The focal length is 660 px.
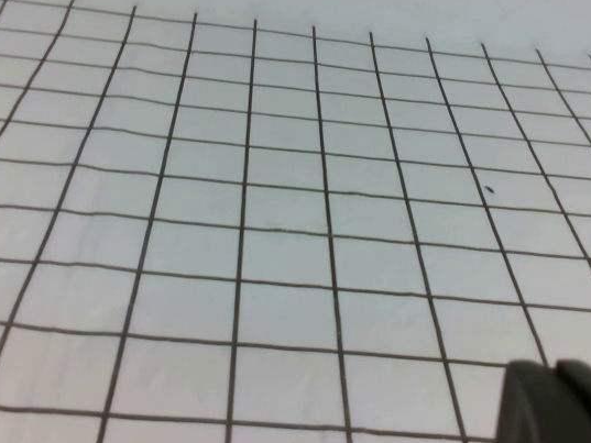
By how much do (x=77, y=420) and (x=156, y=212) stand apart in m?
0.11

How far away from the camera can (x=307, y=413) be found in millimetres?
260

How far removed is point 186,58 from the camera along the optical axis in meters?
0.43

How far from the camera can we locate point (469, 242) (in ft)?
1.13

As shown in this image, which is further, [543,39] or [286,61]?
[543,39]

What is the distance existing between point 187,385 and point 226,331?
30mm

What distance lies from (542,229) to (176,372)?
0.690 ft

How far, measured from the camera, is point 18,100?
0.37 m

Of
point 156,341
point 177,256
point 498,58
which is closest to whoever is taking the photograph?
point 156,341

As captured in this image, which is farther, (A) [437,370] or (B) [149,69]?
(B) [149,69]

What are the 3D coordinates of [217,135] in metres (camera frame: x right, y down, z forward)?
(-0.044, -0.049, 0.377)

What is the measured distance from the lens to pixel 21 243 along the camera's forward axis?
29.9 centimetres

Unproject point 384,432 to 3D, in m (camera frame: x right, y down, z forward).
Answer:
(0.034, 0.082, 0.259)

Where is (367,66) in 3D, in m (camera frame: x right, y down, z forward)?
(0.048, -0.106, 0.454)

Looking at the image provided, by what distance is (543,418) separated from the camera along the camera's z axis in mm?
93

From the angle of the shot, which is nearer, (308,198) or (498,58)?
(308,198)

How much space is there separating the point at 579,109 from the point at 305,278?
255 mm

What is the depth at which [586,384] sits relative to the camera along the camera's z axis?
0.10 meters

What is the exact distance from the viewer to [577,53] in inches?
19.97

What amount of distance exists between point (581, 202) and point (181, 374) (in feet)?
0.81

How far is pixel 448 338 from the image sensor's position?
0.30 meters

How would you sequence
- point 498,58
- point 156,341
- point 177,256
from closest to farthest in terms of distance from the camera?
1. point 156,341
2. point 177,256
3. point 498,58

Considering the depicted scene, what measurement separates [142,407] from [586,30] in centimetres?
42.1
